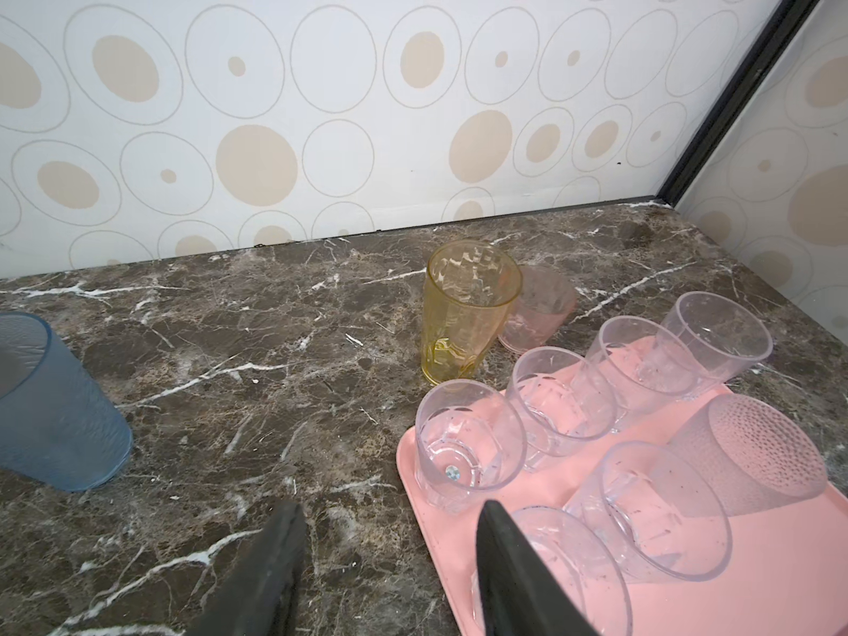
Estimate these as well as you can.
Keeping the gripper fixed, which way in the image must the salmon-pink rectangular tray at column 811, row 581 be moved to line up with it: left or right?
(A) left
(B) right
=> A
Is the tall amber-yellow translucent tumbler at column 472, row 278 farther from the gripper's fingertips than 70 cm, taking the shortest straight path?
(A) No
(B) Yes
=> A
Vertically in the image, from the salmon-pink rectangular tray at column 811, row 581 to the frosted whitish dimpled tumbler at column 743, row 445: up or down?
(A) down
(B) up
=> B
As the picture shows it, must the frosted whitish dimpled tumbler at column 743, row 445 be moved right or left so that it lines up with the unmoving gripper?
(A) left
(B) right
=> A
